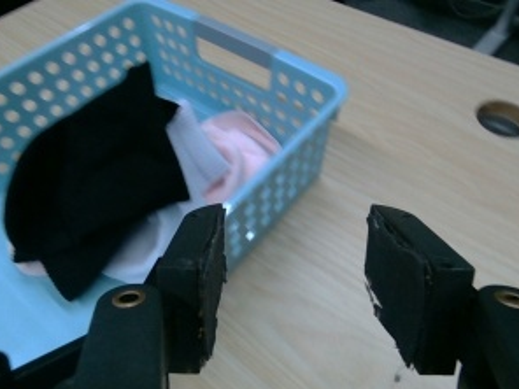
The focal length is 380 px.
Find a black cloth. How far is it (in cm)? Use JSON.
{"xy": [97, 174], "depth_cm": 24.4}
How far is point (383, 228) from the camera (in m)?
0.088
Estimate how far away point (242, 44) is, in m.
0.278
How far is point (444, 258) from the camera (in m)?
0.071
